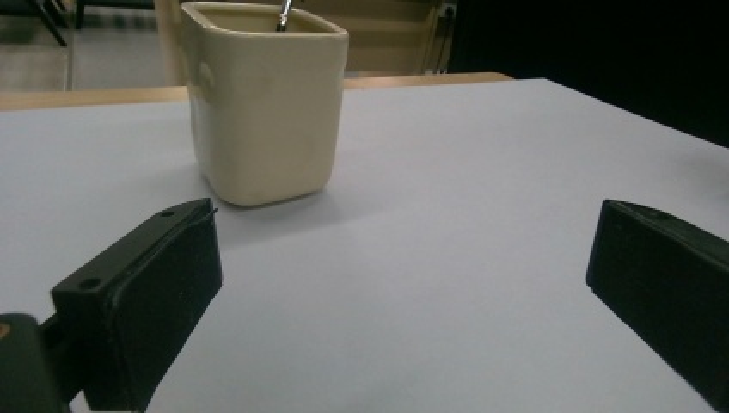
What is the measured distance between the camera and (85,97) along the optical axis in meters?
0.40

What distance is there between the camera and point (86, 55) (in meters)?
2.46

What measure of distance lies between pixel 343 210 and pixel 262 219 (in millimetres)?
55

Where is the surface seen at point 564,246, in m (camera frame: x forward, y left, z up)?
(0.265, -0.143, -0.029)

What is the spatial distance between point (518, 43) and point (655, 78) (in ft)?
1.57

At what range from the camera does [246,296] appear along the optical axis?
188 mm

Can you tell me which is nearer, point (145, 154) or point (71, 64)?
point (145, 154)

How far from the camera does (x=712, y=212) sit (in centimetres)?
34.5

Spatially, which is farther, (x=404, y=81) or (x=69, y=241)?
(x=404, y=81)

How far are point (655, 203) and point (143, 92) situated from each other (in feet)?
1.80

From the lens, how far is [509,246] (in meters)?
0.26

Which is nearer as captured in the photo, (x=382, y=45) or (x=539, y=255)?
(x=539, y=255)

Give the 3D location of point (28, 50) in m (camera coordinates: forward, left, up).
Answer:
(2.366, 2.143, 0.994)

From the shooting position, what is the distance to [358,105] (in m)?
0.43

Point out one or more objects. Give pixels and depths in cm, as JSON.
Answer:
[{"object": "cup", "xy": [262, 98], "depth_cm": 19.7}]

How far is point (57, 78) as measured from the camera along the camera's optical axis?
82.74 inches

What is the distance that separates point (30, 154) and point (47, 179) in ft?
0.14

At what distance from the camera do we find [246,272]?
201 millimetres
